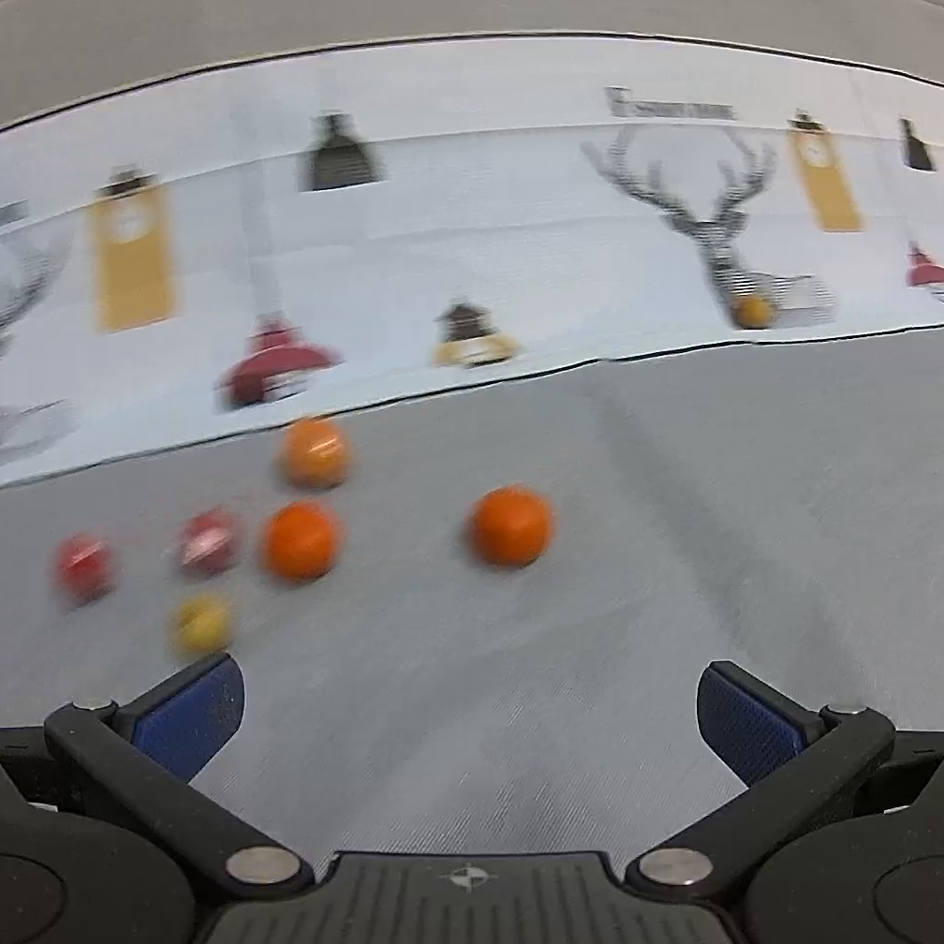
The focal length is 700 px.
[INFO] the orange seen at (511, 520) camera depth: 31 centimeters
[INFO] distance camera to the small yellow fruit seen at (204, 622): 28 centimeters
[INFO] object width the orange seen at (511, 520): 4 centimeters
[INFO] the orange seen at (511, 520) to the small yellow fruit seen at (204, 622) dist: 14 centimeters
